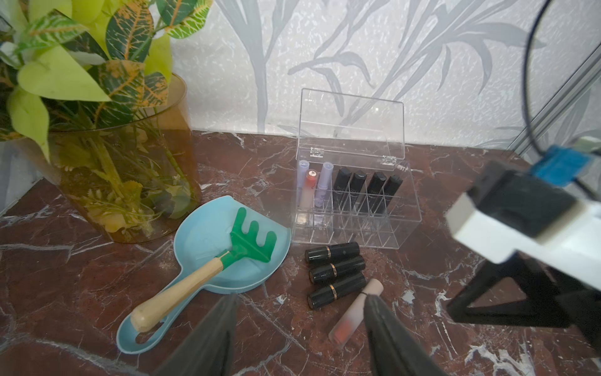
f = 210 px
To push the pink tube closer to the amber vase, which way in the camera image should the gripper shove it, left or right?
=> left
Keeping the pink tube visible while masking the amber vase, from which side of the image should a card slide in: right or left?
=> left
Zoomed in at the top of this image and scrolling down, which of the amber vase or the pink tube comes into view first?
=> the amber vase
